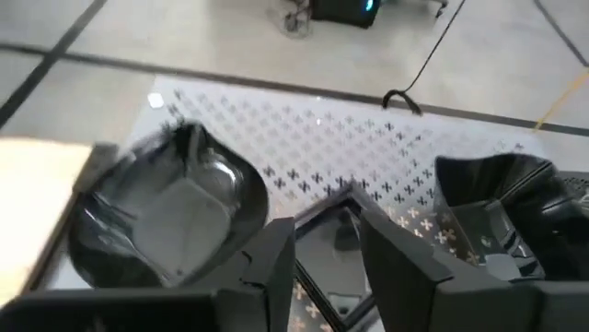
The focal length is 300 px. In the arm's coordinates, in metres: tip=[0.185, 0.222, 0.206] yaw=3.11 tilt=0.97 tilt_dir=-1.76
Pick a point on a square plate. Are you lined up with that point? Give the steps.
Square plate: at (333, 242)
Going straight down, the gripper lands at: (290, 270)
Error right in the picture ≈ 0.024 m
Error up in the picture ≈ 0.016 m
Picture right, in the arm's axes = (cos(yaw), sin(yaw)) = (cos(3.11), sin(3.11)) = (-1.000, 0.032)
Picture up, in the arm's axes = (-sin(yaw), cos(yaw)) = (-0.032, -1.000)
Move = error right × picture right + error up × picture up = 0.024 × (-1.000, 0.032) + 0.016 × (-0.032, -1.000) = (-0.025, -0.015) m
Goal = tip + move = (0.185, 0.222) + (-0.025, -0.015) = (0.160, 0.207) m
Length of the move = √((-0.025)² + (-0.015)²) = 0.029 m
Lined up (within 0.02 m)? 0.029 ≥ 0.02, so no
